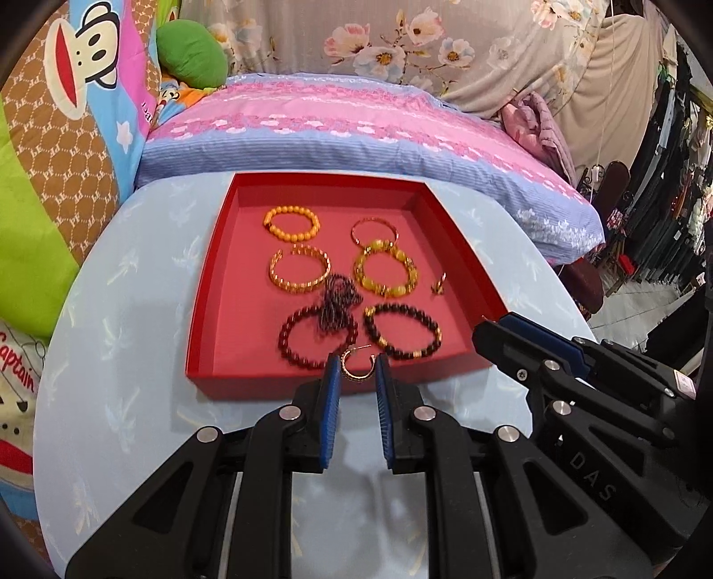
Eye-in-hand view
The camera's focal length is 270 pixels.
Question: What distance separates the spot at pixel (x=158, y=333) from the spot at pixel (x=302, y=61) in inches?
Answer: Approximately 46 inches.

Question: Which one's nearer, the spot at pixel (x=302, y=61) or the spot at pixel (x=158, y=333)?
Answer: The spot at pixel (x=158, y=333).

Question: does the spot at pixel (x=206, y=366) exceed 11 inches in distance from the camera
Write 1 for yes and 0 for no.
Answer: 0

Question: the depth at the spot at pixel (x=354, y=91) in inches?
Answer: Approximately 32 inches.

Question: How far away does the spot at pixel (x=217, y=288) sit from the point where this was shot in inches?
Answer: Approximately 9 inches.

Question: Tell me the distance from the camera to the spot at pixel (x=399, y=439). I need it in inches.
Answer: Approximately 3 inches.

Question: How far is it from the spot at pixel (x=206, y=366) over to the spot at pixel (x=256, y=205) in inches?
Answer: Approximately 8 inches.

